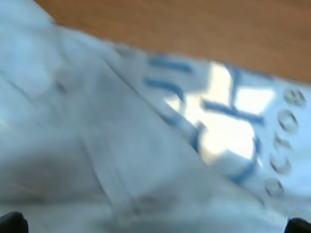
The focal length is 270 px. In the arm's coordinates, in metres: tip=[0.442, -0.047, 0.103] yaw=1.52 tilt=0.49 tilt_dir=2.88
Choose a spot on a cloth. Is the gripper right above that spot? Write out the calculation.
Cloth: at (140, 149)
Where the gripper would land: (139, 180)
Error right in the picture: about 0.001 m
Error up in the picture: about 0.023 m
Picture right, in the arm's axes = (cos(yaw), sin(yaw)) = (cos(1.52), sin(1.52)) = (0.051, 0.999)
Picture up, in the arm's axes = (-sin(yaw), cos(yaw)) = (-0.999, 0.051)
Move = error right * picture right + error up * picture up = 0.001 * (0.051, 0.999) + 0.023 * (-0.999, 0.051) = (-0.023, 0.002) m
Target = tip + move = (0.442, -0.047) + (-0.023, 0.002) = (0.419, -0.045) m
Distance to move = sqrt((-0.023)^2 + 0.002^2) = 0.023 m
Lined up (within 0.02 m)? 0.023 >= 0.02, so no
